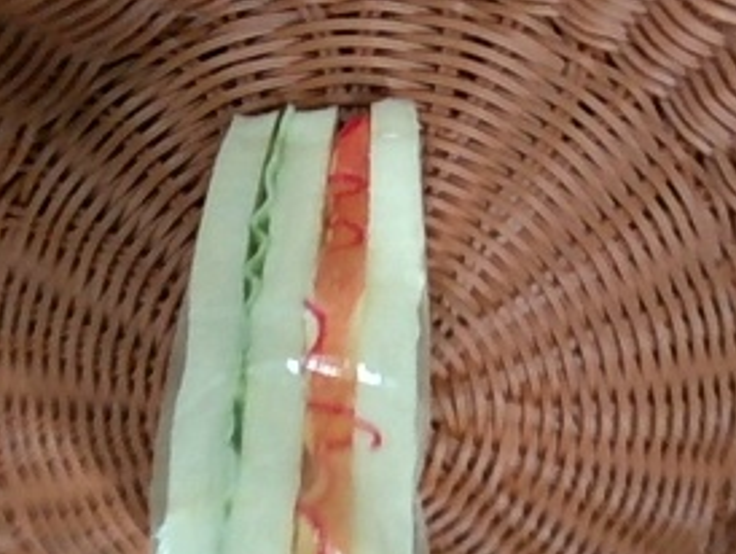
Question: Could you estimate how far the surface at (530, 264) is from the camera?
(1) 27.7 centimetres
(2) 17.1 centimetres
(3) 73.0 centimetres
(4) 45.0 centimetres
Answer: 1

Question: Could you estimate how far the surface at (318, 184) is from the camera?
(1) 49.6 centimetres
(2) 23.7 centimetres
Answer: 2

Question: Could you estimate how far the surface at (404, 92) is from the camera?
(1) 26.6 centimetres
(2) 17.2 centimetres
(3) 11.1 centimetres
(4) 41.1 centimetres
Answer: 1

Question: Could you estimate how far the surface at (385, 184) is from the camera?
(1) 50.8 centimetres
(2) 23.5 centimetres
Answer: 2

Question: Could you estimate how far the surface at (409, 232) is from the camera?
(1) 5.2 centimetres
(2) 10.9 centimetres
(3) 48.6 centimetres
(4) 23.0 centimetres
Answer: 4

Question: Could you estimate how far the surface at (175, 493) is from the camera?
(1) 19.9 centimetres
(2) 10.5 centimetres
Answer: 1

